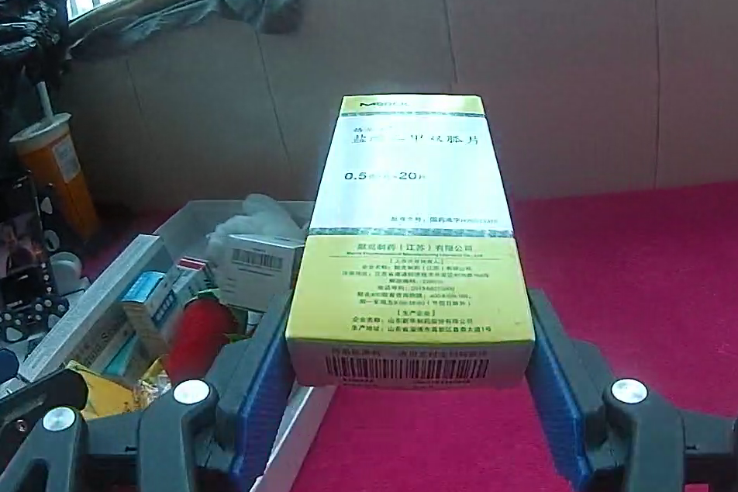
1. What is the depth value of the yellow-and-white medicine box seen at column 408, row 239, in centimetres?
roughly 11.5 cm
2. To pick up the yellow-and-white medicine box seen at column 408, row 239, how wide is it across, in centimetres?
roughly 5.2 cm
